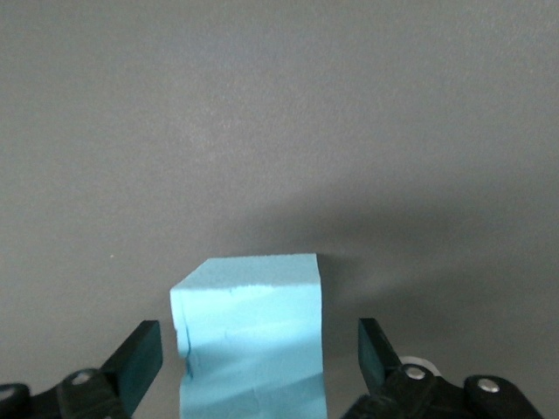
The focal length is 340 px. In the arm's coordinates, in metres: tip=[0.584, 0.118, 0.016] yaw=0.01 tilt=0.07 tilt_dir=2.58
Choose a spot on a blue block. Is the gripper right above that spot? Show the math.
Blue block: pixel (251, 337)
Spot straight below the gripper: (260, 341)
Gap right in the image ≈ 0.002 m
Gap up in the image ≈ 0.018 m
Image right, in the arm's axes = (cos(yaw), sin(yaw)) = (cos(0.01), sin(0.01)) = (1.000, 0.010)
Image up, in the arm's axes = (-sin(yaw), cos(yaw)) = (-0.010, 1.000)
Move = gap right × image right + gap up × image up = 0.002 × (1.000, 0.010) + 0.018 × (-0.010, 1.000) = (0.002, 0.018) m
Target = tip + move = (0.584, 0.118) + (0.002, 0.018) = (0.586, 0.136) m
Length of the move = √(0.002² + 0.018²) = 0.018 m
Lined up (within 0.02 m)? 0.018 < 0.02, so yes
